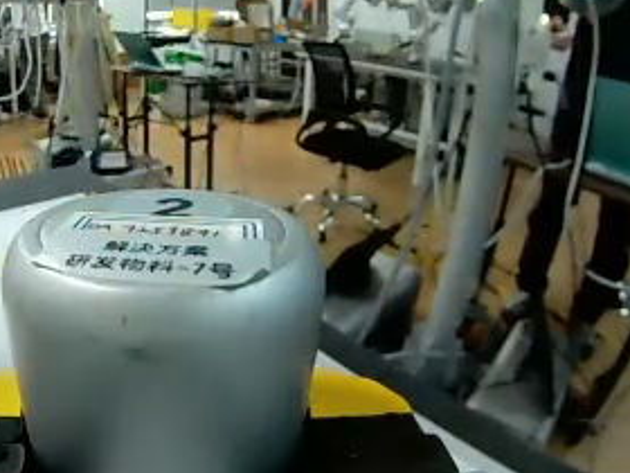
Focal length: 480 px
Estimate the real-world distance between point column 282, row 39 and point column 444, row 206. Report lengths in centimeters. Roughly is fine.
247
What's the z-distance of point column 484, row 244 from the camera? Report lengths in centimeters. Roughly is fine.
109
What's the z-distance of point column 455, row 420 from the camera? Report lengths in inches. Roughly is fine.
15
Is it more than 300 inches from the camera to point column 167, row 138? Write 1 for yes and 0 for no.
0
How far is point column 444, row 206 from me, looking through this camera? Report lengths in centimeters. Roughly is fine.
279
